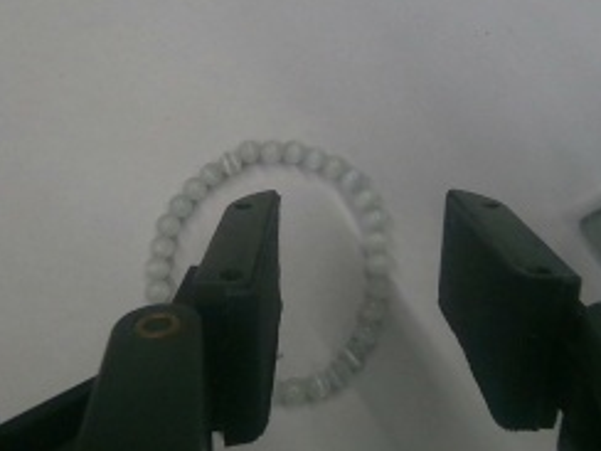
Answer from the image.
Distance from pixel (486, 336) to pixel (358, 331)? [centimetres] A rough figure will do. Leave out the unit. 5
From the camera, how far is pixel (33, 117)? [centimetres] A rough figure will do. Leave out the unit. 15
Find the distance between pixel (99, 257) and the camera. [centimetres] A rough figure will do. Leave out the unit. 14
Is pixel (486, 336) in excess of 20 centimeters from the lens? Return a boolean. false
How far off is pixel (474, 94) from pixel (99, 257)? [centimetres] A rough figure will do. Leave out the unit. 11
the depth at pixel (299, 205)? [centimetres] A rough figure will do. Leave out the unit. 14
